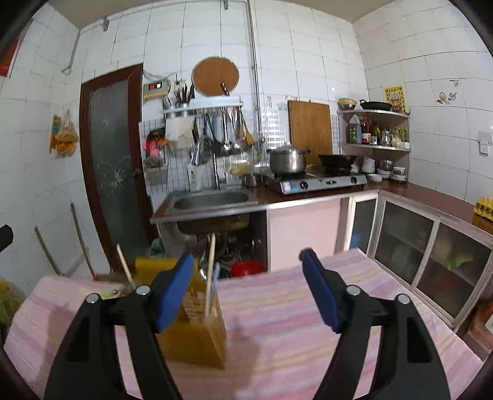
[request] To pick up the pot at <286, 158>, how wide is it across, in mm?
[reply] 231 mm
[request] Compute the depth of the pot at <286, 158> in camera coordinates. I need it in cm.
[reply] 114.3 cm
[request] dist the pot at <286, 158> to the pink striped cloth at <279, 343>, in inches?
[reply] 41.1 in
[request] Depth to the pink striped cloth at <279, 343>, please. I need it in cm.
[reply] 25.2 cm
